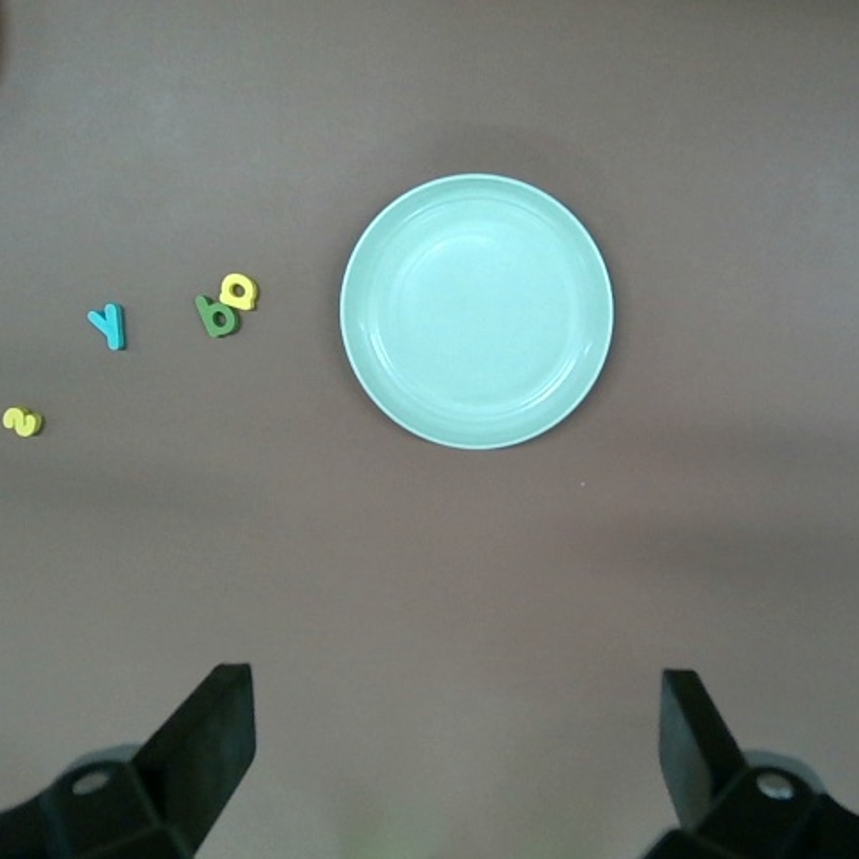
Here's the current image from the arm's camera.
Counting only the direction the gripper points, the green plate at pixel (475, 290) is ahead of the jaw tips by 37 cm.
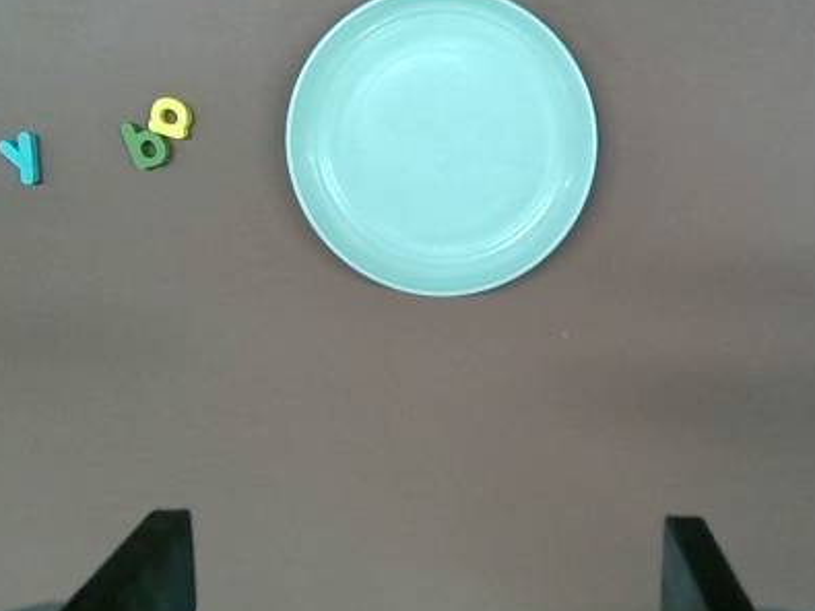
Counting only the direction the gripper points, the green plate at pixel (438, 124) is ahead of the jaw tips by 37 cm.
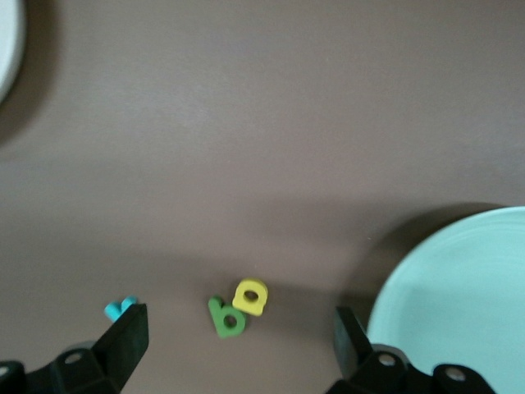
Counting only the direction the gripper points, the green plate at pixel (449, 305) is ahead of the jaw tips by 5 cm.
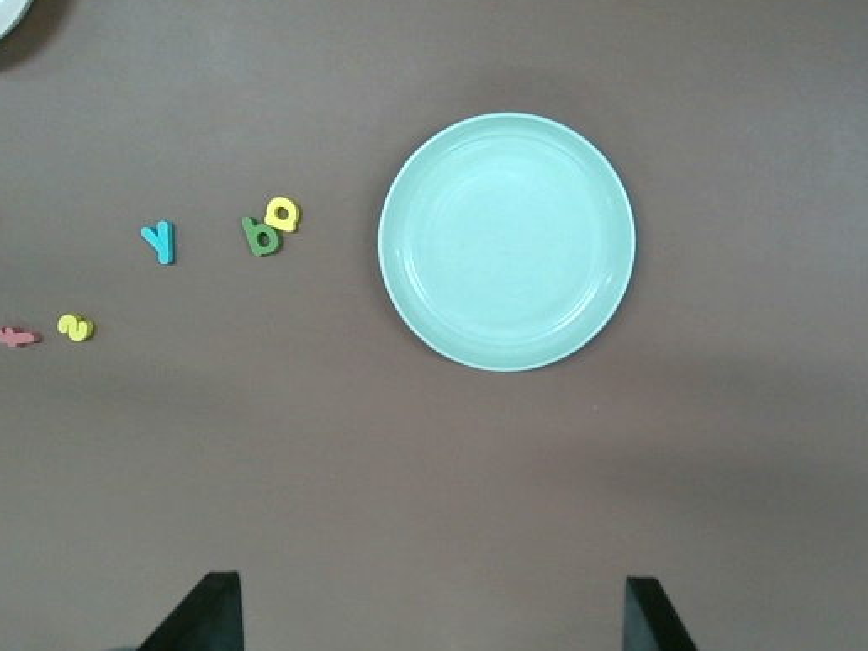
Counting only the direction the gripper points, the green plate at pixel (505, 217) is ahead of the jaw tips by 37 cm.
